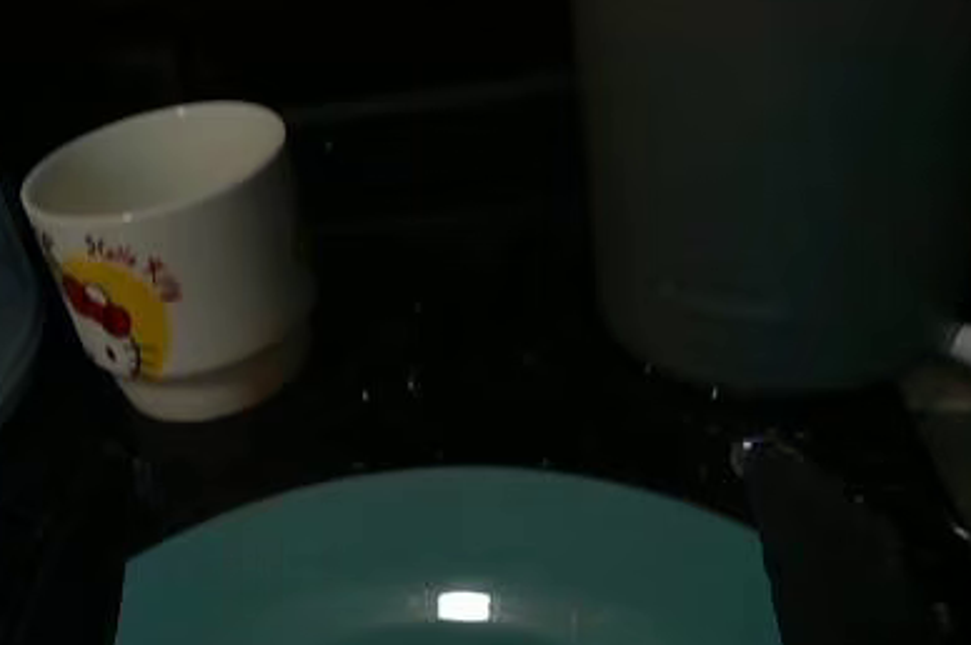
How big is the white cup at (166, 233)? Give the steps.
True size: about 11.0 cm
Opposite edges: (143, 116), (204, 417)
Apparent size = sqrt((204 - 143)^2 + (417 - 116)^2) = 307 px
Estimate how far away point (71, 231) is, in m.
0.310
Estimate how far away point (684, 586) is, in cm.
21.6
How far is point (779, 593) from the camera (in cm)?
9.6
